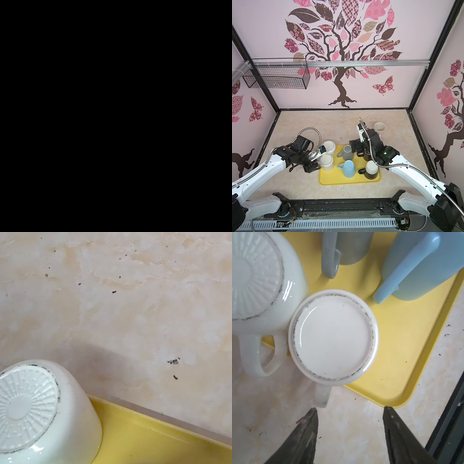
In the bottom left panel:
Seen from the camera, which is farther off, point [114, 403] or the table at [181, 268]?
the table at [181, 268]
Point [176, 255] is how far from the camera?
44.6 cm
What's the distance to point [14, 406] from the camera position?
28.7 cm
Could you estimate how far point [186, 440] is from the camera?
30.8 cm
